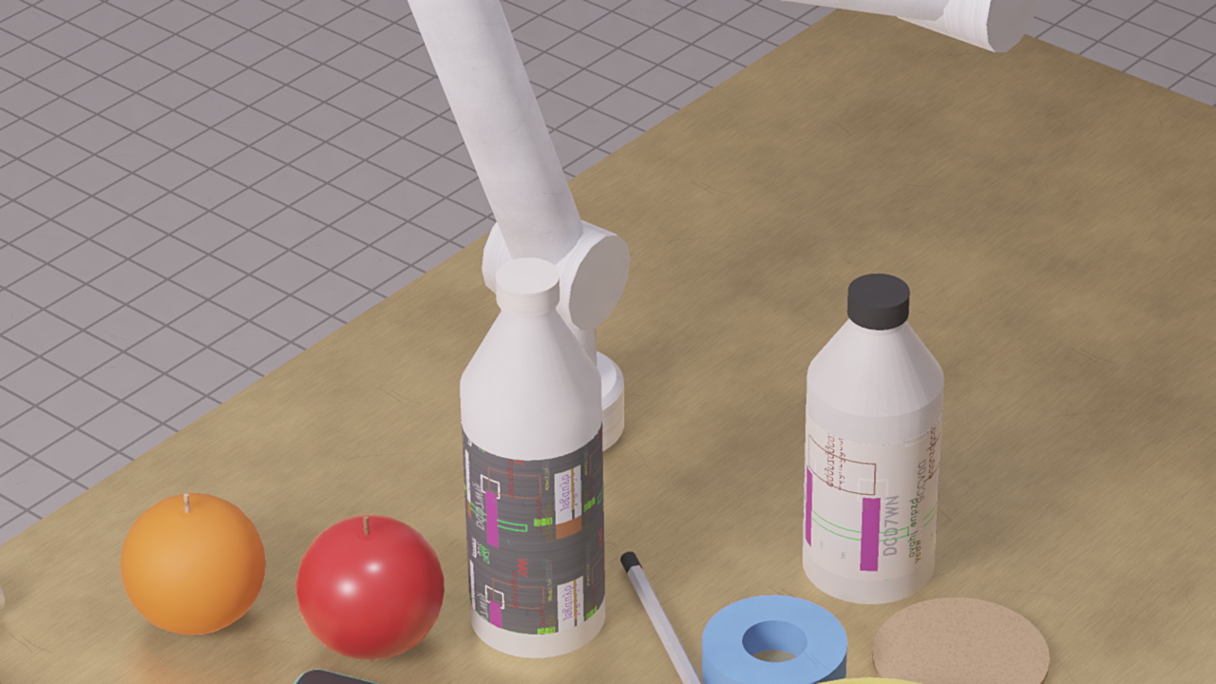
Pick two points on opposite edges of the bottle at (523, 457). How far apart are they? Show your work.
Actual size ≈ 6.7 cm
Edges: (463, 460), (602, 455)
Size in pixels = √((602 − 463)² + (460 − 455)²) = 139 px
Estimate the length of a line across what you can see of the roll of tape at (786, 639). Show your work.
Actual size ≈ 7.0 cm
Edges: (702, 639), (845, 639)
Size in pixels = 845 − 702 = 143 px
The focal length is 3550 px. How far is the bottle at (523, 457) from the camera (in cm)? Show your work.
Distance = focal length × actual size / size in pixels = 3550 × 6.7 / 139 = 171.1 cm
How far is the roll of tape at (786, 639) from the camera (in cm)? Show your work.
Distance = focal length × actual size / size in pixels = 3550 × 7.0 / 143 = 173.8 cm
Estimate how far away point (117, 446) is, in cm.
298.4
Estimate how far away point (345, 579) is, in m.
1.715
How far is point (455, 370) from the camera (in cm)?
195.5
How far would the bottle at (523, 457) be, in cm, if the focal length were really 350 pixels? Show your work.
Distance = focal length × actual size / size in pixels = 350 × 6.7 / 139 = 16.9 cm
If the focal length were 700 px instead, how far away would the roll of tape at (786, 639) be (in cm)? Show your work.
Distance = focal length × actual size / size in pixels = 700 × 7.0 / 143 = 34.3 cm
